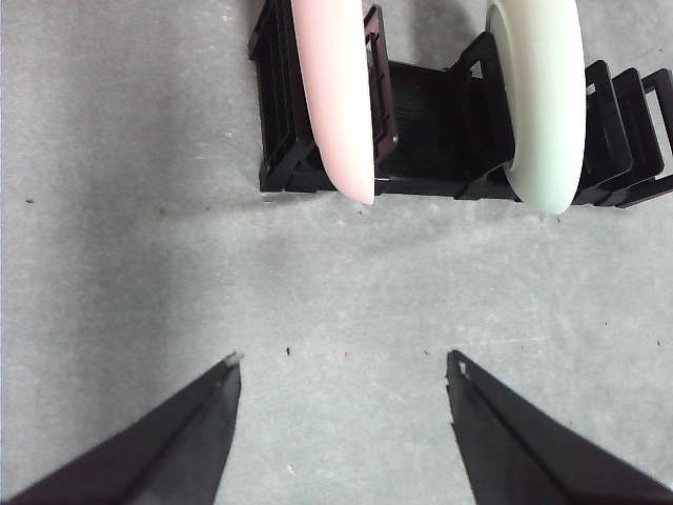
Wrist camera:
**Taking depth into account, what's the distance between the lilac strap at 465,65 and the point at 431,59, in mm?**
not in frame

**Can you see a rack? Yes or no?**
yes

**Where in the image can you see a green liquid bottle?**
no green liquid bottle in this image

**Distance, the point at 354,158 to the point at 424,220, in mm?**
170mm

